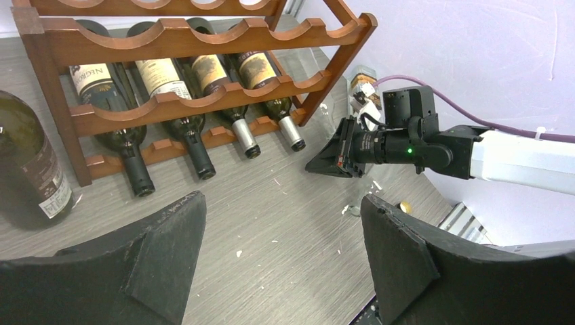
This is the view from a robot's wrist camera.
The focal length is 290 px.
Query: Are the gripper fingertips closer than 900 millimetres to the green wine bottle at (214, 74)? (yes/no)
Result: Yes
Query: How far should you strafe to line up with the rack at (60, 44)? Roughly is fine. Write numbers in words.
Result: One hundred eighty-five millimetres to the left
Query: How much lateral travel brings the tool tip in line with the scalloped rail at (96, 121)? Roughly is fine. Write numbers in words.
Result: Two hundred seventeen millimetres to the left
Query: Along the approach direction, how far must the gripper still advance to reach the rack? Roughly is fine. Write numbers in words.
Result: One hundred forty-eight millimetres
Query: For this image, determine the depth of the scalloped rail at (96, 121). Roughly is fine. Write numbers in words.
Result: Three hundred thirty-four millimetres
